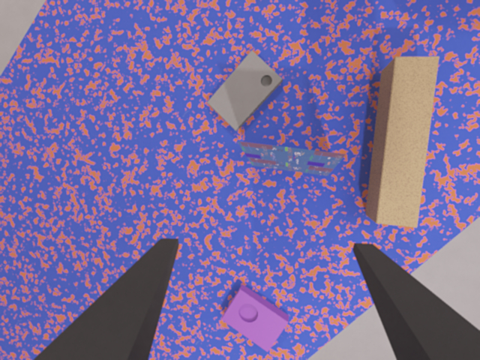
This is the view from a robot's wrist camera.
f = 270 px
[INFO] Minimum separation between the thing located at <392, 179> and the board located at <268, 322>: 147 millimetres
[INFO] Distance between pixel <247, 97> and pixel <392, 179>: 169 millimetres
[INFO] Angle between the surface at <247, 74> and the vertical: 90°
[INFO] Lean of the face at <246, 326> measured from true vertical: 89°
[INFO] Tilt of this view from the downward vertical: 13°
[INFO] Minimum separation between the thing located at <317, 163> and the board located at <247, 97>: 27 millimetres
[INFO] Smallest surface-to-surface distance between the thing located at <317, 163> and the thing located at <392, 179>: 41 millimetres
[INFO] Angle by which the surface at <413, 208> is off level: 0°
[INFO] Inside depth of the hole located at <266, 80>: 7 millimetres
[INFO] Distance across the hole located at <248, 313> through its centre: 23 millimetres
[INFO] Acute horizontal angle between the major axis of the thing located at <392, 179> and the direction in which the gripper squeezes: 87°
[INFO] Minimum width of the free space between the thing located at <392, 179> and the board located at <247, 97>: 99 millimetres
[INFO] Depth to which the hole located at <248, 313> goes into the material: 4 millimetres
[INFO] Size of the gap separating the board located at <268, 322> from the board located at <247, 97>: 183 millimetres
